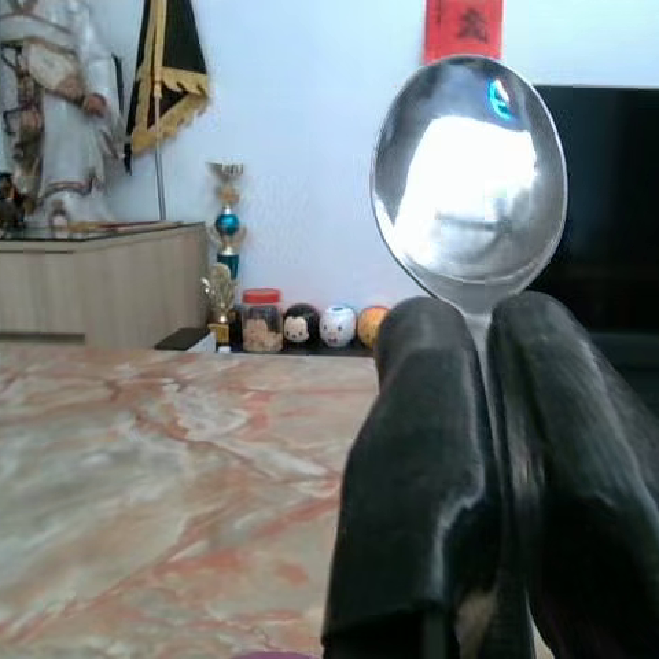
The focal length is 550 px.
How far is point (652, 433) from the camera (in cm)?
6.4
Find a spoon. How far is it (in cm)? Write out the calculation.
Location: (468, 170)
Opposite edges: (383, 123), (559, 241)
Apparent span = sqrt((559 - 383)^2 + (241 - 123)^2) = 212 px
Actual span ≈ 4.4 cm
Distance = focal length * actual span / apparent span = 550 * 4.4 / 212 = 11.4 cm
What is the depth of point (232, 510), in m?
0.46
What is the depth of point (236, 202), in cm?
156.0
